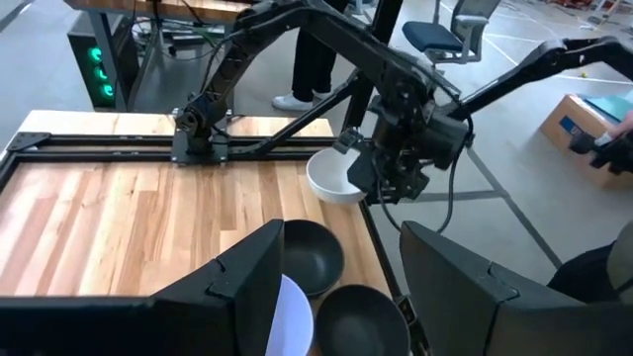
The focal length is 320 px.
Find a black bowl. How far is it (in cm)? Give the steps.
Pixel: (313, 250)
Edge pixels: (313, 222), (313, 297)
Apparent size = 297 - 222 = 75 px
Actual size ~ 14.2 cm
Depth = focal length * actual size / apparent size = 320 * 14.2 / 75 = 60.6 cm
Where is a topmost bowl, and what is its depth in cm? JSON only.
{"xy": [334, 191], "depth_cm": 69.8}
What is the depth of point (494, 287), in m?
0.062
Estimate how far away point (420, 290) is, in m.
0.088
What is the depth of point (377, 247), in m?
0.698
